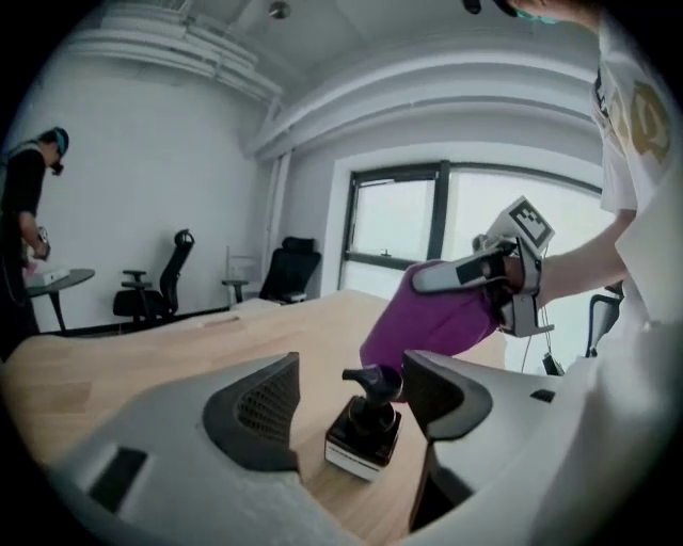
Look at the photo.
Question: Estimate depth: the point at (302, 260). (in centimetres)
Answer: 144.8 centimetres

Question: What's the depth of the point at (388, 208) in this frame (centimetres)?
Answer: 142.0 centimetres

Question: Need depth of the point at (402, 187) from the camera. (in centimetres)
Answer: 131.4 centimetres

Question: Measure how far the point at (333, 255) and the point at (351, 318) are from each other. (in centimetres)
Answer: 108.5 centimetres

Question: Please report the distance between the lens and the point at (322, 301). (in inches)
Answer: 26.8 inches

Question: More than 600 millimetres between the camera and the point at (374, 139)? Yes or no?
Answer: Yes

